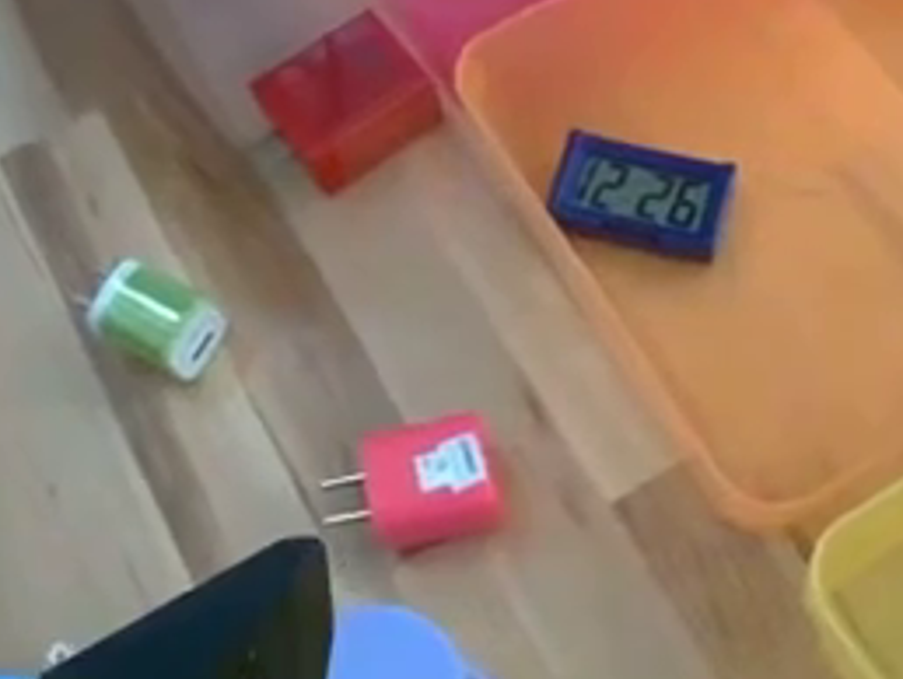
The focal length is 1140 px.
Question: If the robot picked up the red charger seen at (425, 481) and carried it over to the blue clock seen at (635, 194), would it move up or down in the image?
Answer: up

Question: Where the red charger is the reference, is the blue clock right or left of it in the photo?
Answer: right

